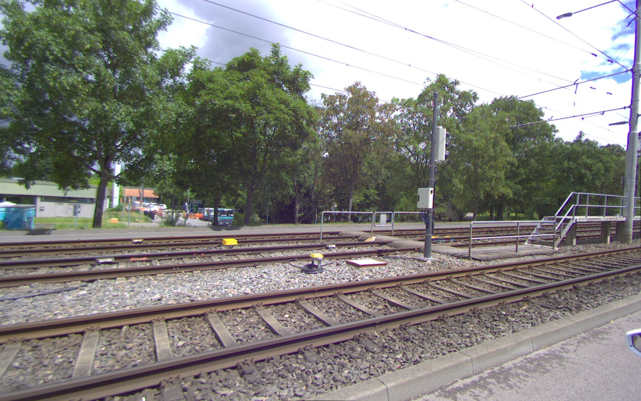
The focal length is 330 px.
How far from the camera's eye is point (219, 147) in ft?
54.8

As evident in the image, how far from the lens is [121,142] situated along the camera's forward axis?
15.5m

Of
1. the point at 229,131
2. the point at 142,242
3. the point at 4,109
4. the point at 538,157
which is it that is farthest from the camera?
the point at 538,157

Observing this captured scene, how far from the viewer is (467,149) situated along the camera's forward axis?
24832 millimetres

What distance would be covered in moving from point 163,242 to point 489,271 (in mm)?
8421

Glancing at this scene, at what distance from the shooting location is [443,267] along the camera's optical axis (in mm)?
6709

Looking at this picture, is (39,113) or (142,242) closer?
(142,242)

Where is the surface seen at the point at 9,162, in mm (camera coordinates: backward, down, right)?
(-13744, -1637, -13105)

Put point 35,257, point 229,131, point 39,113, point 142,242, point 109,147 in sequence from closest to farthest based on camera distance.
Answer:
point 35,257 → point 142,242 → point 39,113 → point 109,147 → point 229,131

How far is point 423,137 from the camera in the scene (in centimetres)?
2388

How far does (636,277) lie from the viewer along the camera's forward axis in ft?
23.1

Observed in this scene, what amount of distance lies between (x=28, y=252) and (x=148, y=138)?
11.6 meters

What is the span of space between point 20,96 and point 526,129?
156 ft

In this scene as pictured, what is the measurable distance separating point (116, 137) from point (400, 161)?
1650 cm

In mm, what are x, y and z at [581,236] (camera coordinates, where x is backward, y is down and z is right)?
(-15665, 1533, 12313)

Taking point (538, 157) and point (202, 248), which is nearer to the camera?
point (202, 248)

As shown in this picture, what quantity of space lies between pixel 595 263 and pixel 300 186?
26.2 meters

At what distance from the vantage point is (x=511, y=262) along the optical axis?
8143 mm

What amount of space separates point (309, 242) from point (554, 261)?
22.0 feet

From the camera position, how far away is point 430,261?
8.04m

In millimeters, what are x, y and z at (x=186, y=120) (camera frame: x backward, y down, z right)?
(-15226, -3651, -6323)

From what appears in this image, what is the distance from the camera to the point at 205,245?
9.78 metres

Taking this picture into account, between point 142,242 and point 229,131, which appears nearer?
point 142,242
